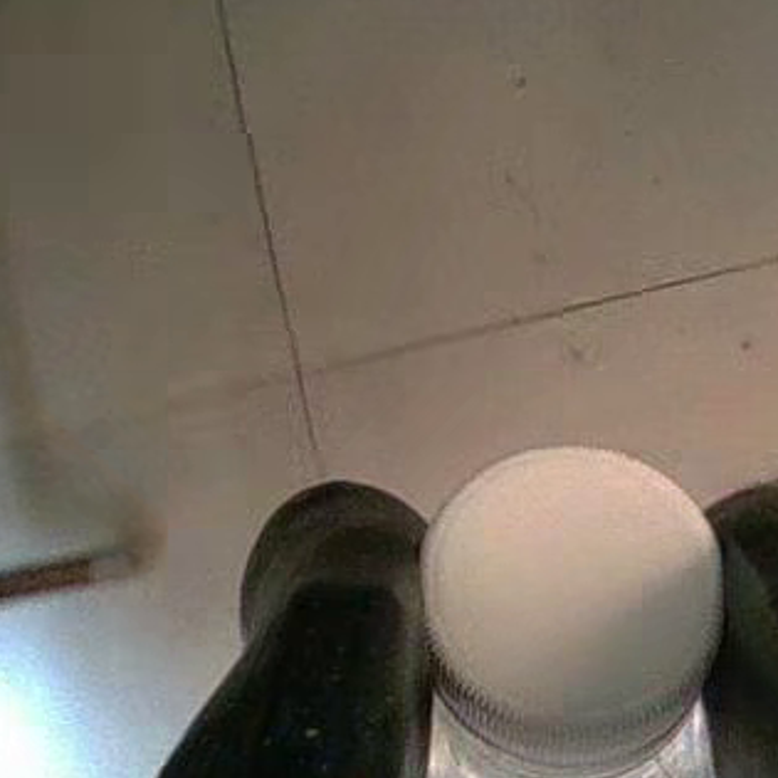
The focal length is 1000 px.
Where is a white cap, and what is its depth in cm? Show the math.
Location: (569, 561)
Opposite edges: (571, 448), (571, 771)
Size in pixels = 771 - 448 = 323 px
True size ≈ 2.8 cm
Depth = focal length × true size / size in pixels = 1000 × 2.8 / 323 = 8.7 cm
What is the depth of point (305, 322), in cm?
67.0
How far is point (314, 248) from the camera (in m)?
0.662
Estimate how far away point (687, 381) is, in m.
0.634
